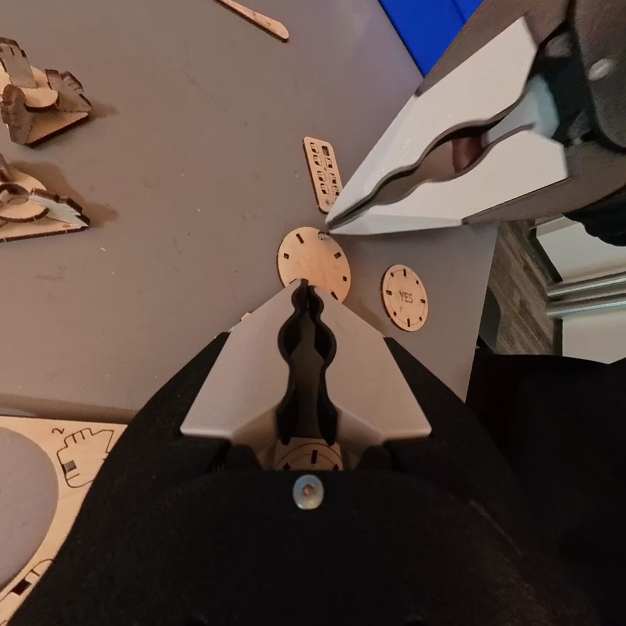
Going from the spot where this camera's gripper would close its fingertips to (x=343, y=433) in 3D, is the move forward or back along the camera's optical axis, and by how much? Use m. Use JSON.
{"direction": "back", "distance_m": 0.081}

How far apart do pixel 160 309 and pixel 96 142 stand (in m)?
0.076

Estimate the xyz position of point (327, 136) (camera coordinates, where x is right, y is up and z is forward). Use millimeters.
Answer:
(11, 129, 192)

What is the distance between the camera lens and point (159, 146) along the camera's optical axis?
12.6cm

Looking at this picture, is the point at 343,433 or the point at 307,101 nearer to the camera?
the point at 343,433

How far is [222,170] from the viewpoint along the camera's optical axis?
0.465ft

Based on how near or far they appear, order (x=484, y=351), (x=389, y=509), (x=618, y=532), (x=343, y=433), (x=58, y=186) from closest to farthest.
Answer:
1. (x=389, y=509)
2. (x=343, y=433)
3. (x=58, y=186)
4. (x=618, y=532)
5. (x=484, y=351)

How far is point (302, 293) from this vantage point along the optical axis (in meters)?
0.126

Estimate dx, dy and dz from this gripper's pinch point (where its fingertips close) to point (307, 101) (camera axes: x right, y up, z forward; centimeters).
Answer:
(-0.4, 13.6, 3.5)

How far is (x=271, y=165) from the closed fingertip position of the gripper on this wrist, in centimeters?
8.0

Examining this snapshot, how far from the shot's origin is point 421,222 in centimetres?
12.7

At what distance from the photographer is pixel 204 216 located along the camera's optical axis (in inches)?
5.18

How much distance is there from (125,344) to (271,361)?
0.210 ft

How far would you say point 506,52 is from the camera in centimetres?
10.1

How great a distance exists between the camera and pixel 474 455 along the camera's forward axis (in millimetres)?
60

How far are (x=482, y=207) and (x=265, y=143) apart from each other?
0.415ft

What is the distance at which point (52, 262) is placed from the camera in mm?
97

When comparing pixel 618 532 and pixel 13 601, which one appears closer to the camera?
pixel 13 601

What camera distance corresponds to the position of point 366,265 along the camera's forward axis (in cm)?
18.9

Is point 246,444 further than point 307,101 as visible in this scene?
No

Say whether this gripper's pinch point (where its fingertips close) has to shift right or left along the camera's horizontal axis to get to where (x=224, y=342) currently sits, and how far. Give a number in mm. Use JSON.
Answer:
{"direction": "left", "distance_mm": 31}

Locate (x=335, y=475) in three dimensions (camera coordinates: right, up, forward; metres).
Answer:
(0.005, -0.032, 0.052)

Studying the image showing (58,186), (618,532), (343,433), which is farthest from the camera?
(618,532)

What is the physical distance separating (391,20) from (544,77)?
0.887 ft

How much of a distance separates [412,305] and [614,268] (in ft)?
11.438

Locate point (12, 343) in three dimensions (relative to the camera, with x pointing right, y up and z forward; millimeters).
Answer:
(-100, -10, 88)

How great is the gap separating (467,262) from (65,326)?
312 millimetres
